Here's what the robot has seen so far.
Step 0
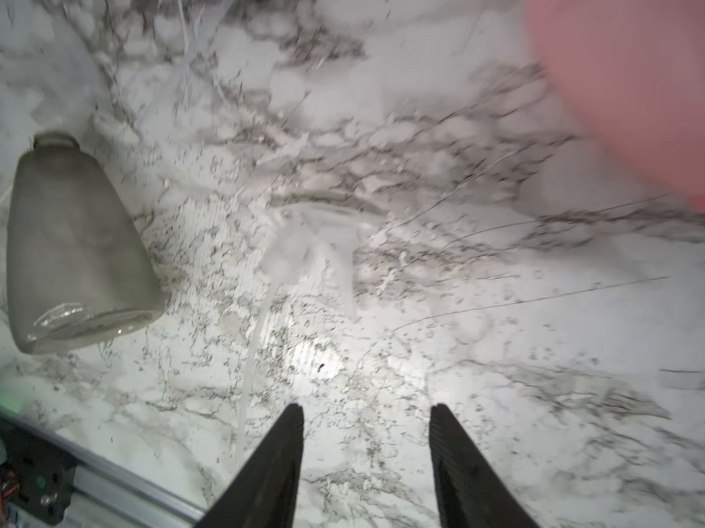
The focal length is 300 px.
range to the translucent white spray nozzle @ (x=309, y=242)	236 millimetres
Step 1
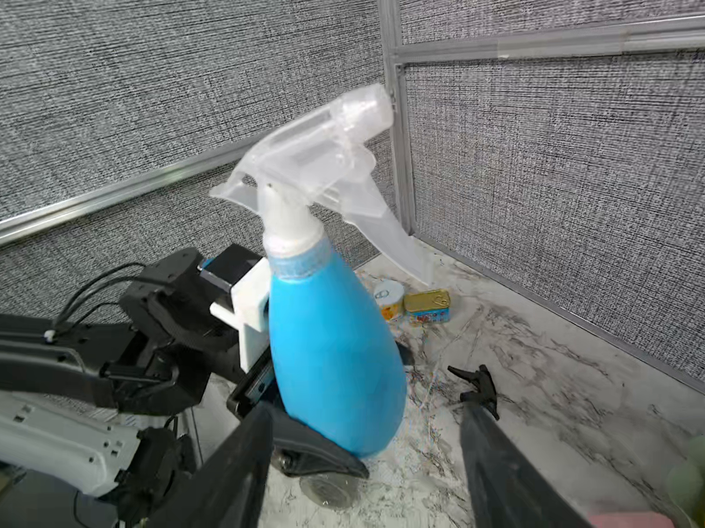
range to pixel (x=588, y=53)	399 millimetres
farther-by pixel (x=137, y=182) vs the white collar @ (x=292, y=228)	411 millimetres
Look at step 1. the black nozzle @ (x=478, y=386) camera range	533 millimetres
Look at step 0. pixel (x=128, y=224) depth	253 millimetres
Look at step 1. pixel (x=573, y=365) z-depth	533 millimetres
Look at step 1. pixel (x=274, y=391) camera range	228 millimetres
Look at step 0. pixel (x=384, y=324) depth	227 millimetres
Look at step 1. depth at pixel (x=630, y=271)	496 millimetres
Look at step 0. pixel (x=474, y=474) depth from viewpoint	65 millimetres
